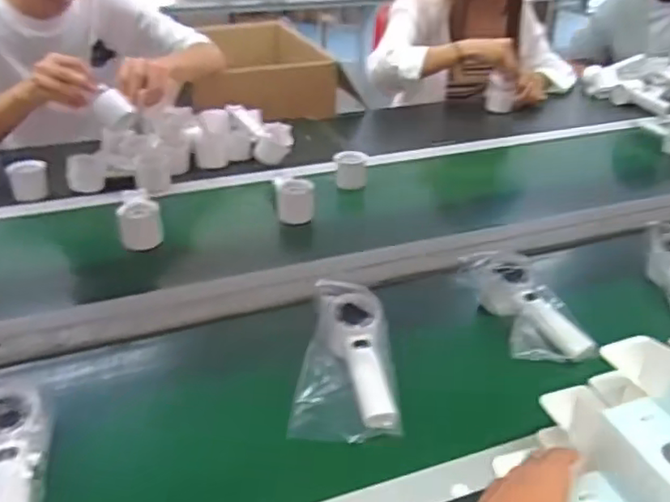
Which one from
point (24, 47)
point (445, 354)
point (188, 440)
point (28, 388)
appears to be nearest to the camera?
point (28, 388)

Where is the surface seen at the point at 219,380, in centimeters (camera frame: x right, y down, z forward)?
(-14.2, 16.1, 77.1)

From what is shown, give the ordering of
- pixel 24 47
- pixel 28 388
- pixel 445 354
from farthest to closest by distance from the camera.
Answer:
pixel 24 47
pixel 445 354
pixel 28 388

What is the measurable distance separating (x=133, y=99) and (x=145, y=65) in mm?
67

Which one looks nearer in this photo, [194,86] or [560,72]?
[194,86]

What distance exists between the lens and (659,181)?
1.65 m

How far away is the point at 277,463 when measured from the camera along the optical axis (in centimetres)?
73.1

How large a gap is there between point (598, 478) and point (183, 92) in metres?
1.19

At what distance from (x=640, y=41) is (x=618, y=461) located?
6.728 feet

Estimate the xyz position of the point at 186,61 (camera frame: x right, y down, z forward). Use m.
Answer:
(-0.328, -0.419, 1.386)

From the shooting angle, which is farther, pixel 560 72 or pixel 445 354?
pixel 560 72

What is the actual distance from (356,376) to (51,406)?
0.30 m

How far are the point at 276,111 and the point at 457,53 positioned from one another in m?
0.46

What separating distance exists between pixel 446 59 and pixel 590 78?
0.51 metres

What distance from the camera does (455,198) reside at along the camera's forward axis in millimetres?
1760

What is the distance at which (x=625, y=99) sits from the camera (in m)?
1.65

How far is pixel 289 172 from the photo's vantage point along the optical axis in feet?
3.82

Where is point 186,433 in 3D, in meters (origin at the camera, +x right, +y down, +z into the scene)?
(-0.165, 0.204, 0.695)

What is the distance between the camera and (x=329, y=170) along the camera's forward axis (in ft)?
3.79

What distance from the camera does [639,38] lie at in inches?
83.84

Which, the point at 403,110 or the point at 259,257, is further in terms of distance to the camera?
the point at 403,110

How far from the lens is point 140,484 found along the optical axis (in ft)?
2.10

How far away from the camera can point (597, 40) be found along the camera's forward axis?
2.27m
